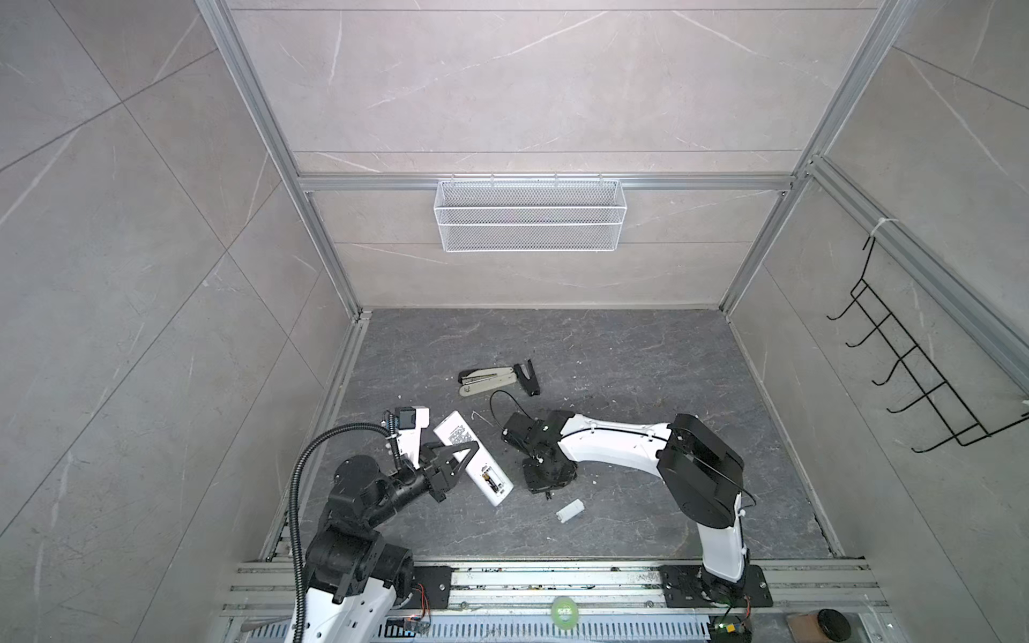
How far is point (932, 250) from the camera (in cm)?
65.1
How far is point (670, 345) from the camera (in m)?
1.141
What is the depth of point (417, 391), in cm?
103.6
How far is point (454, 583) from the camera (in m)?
0.763
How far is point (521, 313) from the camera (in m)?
1.219
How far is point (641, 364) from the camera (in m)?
1.095
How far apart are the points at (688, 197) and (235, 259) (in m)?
1.019
